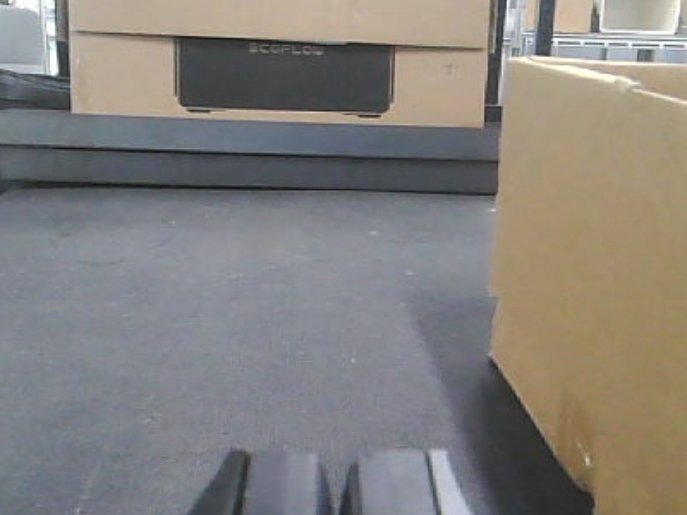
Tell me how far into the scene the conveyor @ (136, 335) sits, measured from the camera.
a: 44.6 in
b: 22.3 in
b
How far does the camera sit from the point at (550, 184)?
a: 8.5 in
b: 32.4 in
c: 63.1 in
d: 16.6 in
d
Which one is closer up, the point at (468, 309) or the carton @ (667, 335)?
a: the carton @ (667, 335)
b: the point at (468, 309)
a
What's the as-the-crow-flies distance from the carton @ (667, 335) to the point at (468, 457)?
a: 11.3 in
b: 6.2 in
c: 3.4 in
b
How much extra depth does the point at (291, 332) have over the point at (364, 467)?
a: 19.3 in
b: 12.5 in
a
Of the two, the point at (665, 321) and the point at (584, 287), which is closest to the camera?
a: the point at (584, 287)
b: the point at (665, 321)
b
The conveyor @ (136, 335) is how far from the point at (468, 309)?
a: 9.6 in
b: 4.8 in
a
